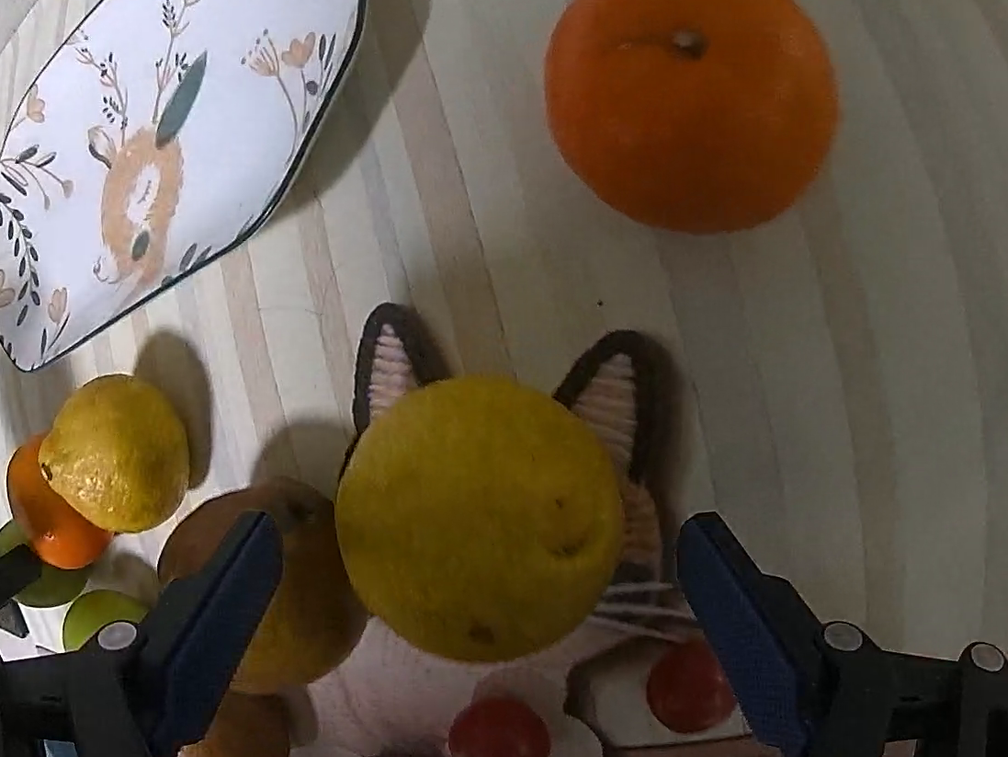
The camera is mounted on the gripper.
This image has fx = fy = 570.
If the aim is to nudge the yellow fruit seen at (479,513) so it ends up further from the green fruit seen at (96,609), should the gripper contact the yellow fruit seen at (479,513) on its left or right side from the camera's perspective?
=> left
Advising a photographer using on-camera flash on two matching objects: which risks being overexposed, the yellow fruit seen at (479,513) or the green fruit seen at (96,609)?
=> the yellow fruit
In a re-render with exponential distance fog, which would show stronger contrast, the yellow fruit seen at (479,513) or the green fruit seen at (96,609)?
=> the yellow fruit
Suppose the yellow fruit seen at (479,513) got nudged directly toward the green fruit seen at (96,609). Would it move to the right or left in the image?
=> left
Someone sharing the camera's viewpoint is told to glance toward the floral plate seen at (167,128). With 12 o'clock straight ahead, should they glance nearer 3 o'clock or 9 o'clock?
=> 9 o'clock
Laying a cloth over one half of the frame, right or left, which half leaves the part of the floral plate seen at (167,128) covered?
=> left
